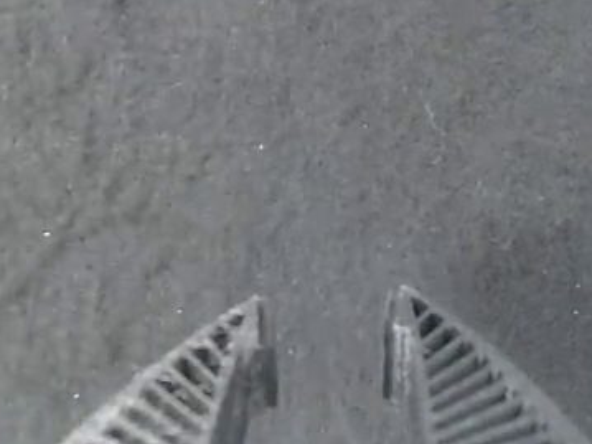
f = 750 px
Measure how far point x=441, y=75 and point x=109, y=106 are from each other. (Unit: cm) Around 9cm.
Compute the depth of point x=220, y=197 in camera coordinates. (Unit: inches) Maybe 7in.
